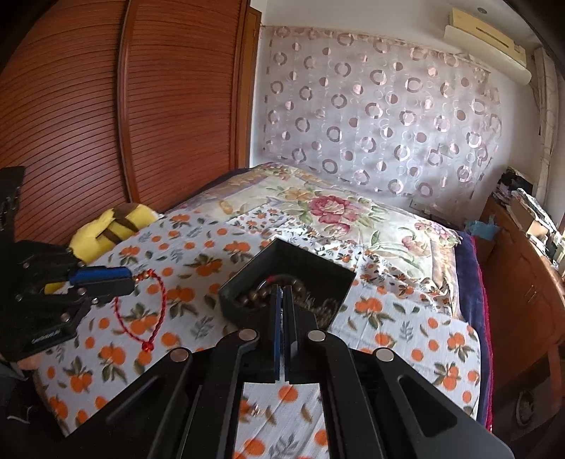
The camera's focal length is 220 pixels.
[request] checking depth order, the spot at pixel 251,114 or the spot at pixel 104,295 nearer the camera?
A) the spot at pixel 104,295
B) the spot at pixel 251,114
[reply] A)
[request] Say the depth of the spot at pixel 255,178.
A) 94.4 inches
B) 48.7 inches
[reply] B)
[request] the spot at pixel 162,398 further from lens than the spot at pixel 243,243
A) Yes
B) No
[reply] B)
[request] Let me know the depth of the spot at pixel 269,136.
A) 58.3 inches
B) 119.2 inches
C) 83.4 inches
D) 40.8 inches
[reply] C)
